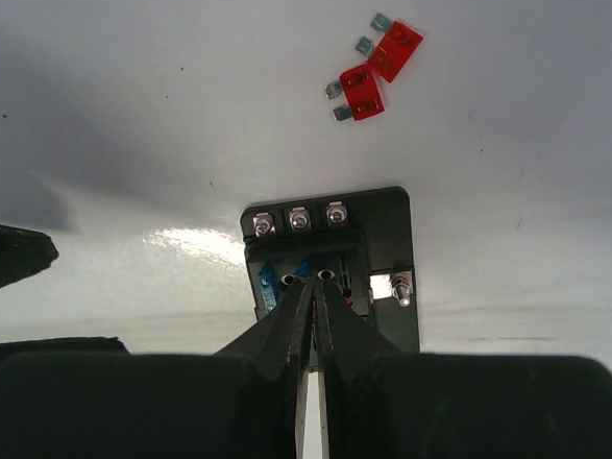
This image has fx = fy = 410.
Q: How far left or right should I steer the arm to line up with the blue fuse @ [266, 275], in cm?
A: Left by 1.6 centimetres.
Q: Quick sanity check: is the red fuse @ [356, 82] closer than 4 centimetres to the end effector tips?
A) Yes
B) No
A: B) No
